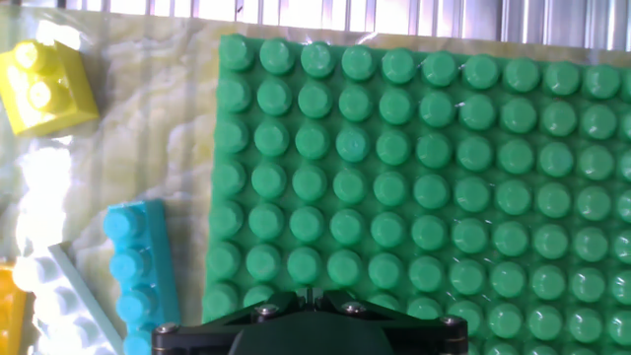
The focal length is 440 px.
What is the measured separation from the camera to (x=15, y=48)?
1.129ft

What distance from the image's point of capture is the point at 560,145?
34.5 cm

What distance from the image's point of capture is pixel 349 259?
34.3 cm

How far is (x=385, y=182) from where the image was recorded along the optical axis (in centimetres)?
34.4

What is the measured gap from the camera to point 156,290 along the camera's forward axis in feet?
1.202

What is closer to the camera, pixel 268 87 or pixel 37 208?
pixel 268 87

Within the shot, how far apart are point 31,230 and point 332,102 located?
0.964 feet

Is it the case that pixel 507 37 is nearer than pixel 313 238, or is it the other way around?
pixel 313 238

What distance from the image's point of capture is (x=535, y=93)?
1.156ft

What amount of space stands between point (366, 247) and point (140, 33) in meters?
0.274

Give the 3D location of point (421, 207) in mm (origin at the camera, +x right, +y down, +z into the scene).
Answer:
(81, 27, 352)

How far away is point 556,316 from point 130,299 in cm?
32.8

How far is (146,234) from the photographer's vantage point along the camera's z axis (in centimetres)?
36.4

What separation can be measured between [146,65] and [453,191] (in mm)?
288

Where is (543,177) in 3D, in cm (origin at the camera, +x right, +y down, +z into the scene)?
(17.7, 0.3, 35.2)

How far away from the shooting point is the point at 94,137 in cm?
40.1

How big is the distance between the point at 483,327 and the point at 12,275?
39.4cm

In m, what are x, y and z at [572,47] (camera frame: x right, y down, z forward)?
(0.234, -0.116, 0.412)

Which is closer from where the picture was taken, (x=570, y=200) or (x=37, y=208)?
(x=570, y=200)

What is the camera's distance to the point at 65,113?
14.28 inches

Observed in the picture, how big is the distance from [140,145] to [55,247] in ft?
0.378
